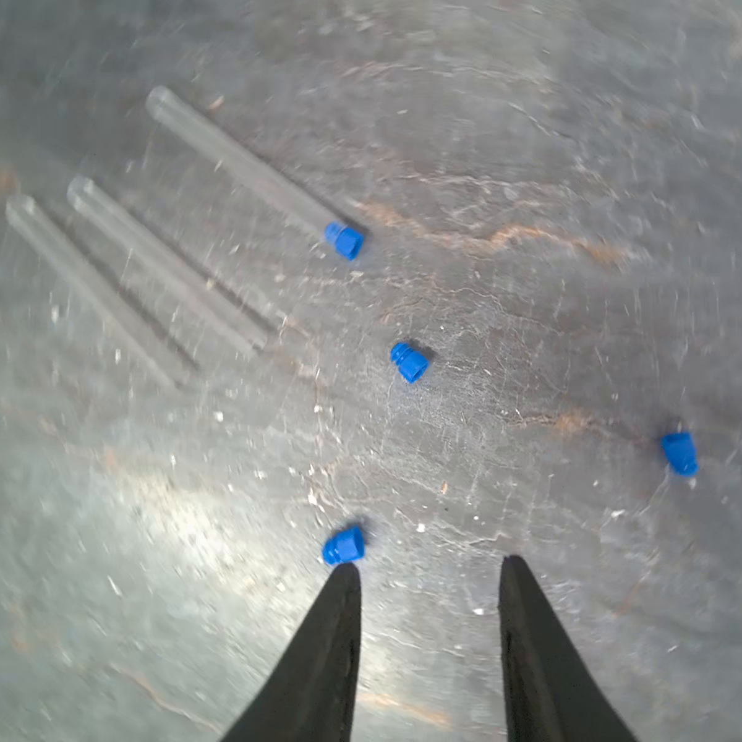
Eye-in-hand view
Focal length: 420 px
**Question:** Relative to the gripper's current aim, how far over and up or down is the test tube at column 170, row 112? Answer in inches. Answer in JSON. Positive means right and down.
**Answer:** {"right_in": -6.4, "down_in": -4.0}

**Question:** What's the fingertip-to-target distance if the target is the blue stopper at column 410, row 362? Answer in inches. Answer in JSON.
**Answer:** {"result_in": 6.0}

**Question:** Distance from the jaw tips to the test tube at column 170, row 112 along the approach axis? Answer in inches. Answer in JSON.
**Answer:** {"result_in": 9.3}

